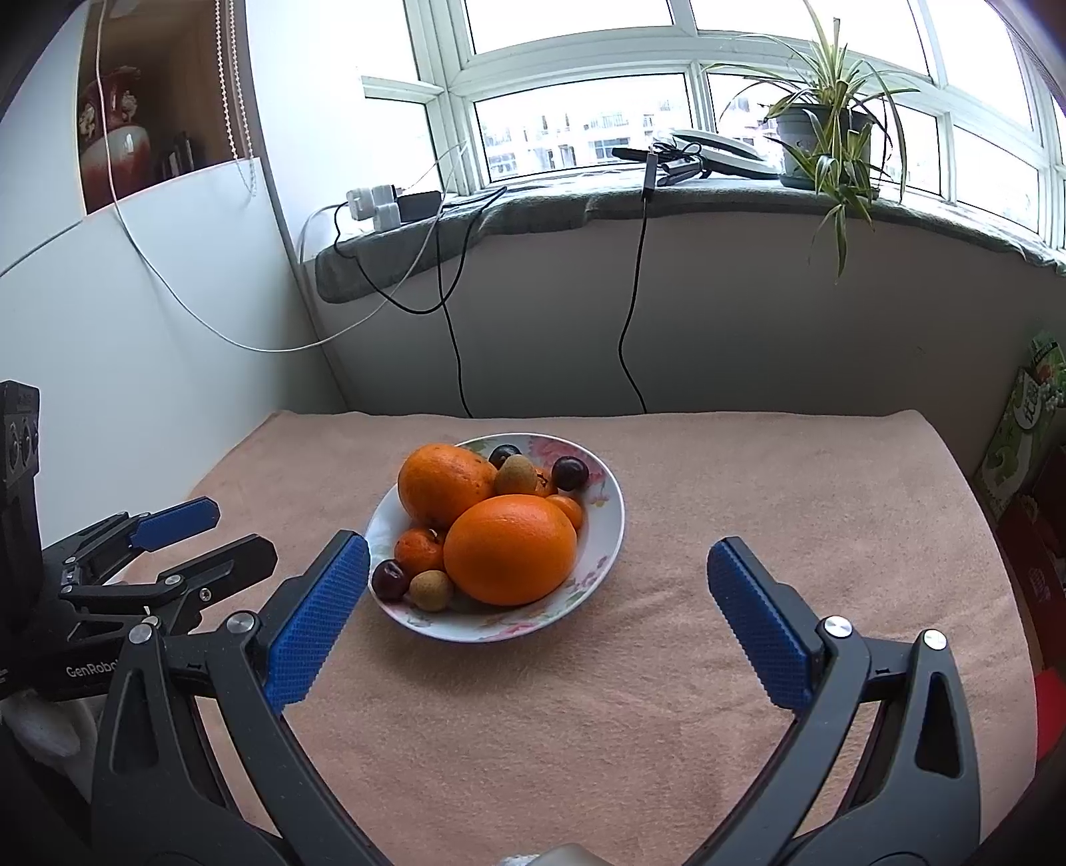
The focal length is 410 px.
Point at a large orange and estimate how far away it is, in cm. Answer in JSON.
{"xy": [512, 548], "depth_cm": 20.3}
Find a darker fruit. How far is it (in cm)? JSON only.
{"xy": [567, 473], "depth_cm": 27.5}
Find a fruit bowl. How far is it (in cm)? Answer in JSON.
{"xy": [468, 621], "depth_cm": 21.0}
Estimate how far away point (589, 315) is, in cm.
46.5
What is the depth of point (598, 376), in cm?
50.6
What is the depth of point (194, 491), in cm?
38.5
